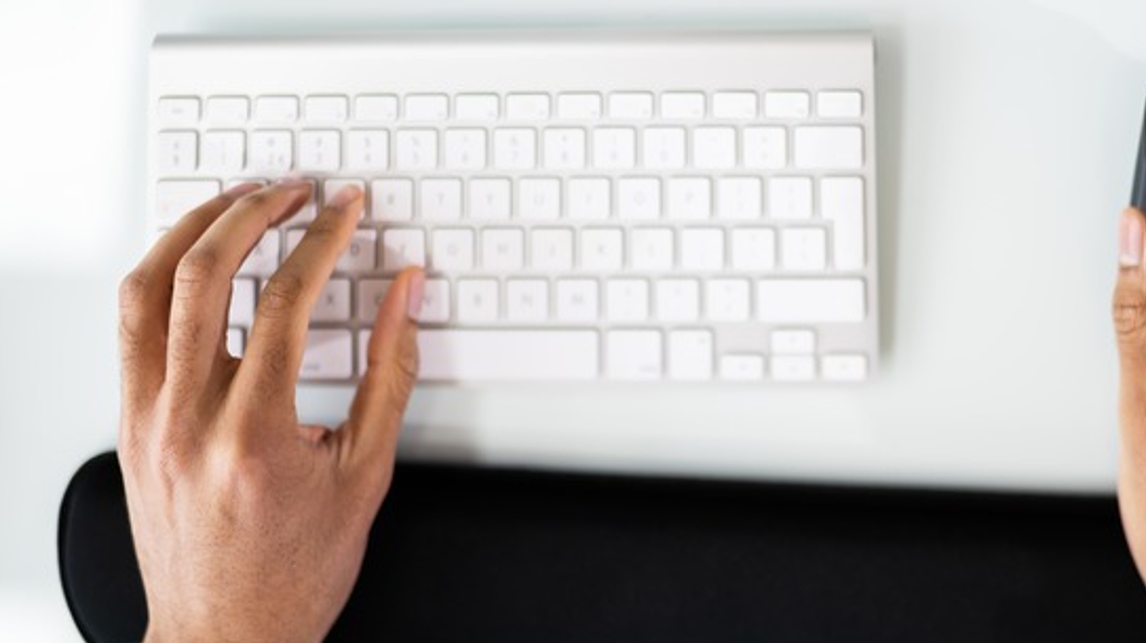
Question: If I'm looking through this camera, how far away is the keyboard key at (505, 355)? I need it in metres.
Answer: 0.470 m

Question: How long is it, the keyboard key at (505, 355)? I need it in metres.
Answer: 0.093 m

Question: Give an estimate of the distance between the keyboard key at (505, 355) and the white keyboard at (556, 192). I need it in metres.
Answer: 0.066 m

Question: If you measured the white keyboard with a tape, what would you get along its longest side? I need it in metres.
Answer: 0.283 m

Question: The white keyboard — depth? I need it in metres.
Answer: 0.467 m

